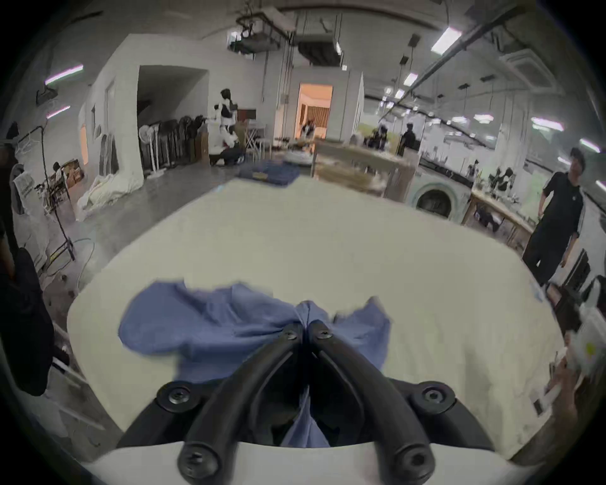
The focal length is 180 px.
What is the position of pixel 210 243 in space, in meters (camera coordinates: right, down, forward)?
(-0.231, 0.000, 0.414)

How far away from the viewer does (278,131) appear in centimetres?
526.1

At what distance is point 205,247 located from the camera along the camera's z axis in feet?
1.31

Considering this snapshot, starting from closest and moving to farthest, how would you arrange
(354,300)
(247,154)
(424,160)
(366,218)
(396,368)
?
(396,368), (354,300), (366,218), (424,160), (247,154)

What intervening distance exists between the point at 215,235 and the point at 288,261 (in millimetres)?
212

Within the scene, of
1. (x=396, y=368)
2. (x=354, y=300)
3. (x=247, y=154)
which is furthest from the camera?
(x=247, y=154)

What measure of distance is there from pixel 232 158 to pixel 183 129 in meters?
1.86

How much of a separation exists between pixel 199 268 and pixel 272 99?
20.136ft

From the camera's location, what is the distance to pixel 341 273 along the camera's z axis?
39.4 cm

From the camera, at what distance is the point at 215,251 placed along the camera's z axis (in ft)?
1.29

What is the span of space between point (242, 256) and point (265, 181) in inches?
19.28

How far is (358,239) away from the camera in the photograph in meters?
0.52

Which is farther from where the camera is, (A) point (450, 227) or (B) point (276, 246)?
(A) point (450, 227)

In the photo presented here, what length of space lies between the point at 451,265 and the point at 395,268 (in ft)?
0.88

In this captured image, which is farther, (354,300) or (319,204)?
(319,204)

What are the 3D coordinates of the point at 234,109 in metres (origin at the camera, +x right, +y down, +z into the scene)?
(-1.302, -2.547, 2.639)

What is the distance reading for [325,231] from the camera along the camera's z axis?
0.52 metres

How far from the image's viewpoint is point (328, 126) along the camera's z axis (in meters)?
5.17

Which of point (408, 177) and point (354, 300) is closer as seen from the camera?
point (354, 300)

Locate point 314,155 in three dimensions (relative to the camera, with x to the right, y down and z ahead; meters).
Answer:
(0.109, -0.828, 1.563)

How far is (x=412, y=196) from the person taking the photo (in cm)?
129.2

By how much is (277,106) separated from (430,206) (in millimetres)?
5530

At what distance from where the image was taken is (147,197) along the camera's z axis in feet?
6.51
